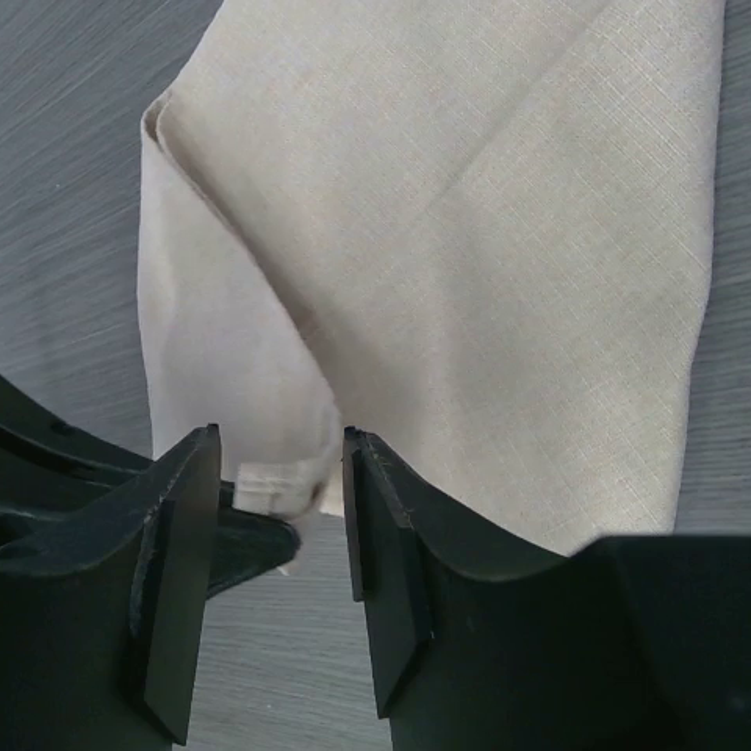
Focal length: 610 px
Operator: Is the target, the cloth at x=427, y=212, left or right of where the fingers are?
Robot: It's right for the cloth at x=427, y=212.
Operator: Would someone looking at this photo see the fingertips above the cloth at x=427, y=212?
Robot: No.
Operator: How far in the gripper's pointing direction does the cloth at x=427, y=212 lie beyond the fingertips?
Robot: Around 5.3 inches to go.
